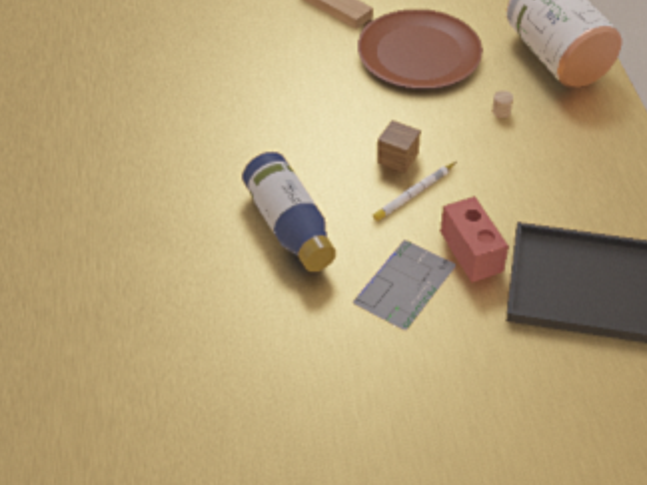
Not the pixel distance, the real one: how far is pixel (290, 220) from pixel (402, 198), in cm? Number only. 12
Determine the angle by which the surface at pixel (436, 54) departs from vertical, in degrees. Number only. 90
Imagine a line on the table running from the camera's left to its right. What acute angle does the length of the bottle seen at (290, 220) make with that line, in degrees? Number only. 64
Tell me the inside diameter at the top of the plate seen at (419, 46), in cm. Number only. 12
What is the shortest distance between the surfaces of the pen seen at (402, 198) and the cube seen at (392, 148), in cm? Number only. 2
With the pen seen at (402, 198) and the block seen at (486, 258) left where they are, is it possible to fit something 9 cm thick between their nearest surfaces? no
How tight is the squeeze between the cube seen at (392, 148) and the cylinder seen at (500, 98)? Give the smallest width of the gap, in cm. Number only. 9
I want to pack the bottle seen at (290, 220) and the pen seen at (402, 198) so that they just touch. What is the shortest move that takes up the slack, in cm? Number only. 5
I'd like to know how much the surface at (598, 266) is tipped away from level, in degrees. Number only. 0
